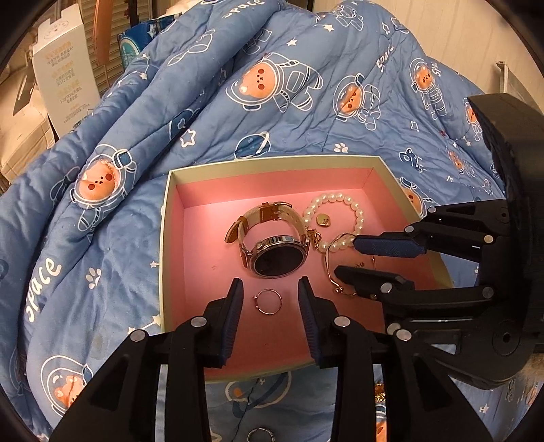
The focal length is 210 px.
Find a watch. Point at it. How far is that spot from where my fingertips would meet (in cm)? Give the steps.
Where the fingertips would meet: pixel (271, 283), depth ≈ 13.1 cm
Watch: pixel (274, 257), depth ≈ 13.9 cm
Forward = object depth − fingertip depth = 13.9 − 13.1 = 0.8 cm
Right of the fingertips ≈ 0.2 cm
Down from the fingertips ≈ -1.6 cm
Straight-line distance = √(forward² + right² + down²) = √(0.8² + 0.2² + (-1.6)²) = 1.8 cm
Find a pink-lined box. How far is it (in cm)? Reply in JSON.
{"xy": [206, 197], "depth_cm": 18.3}
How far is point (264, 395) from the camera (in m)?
0.11
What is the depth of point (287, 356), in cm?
12.8
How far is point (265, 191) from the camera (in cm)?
19.5
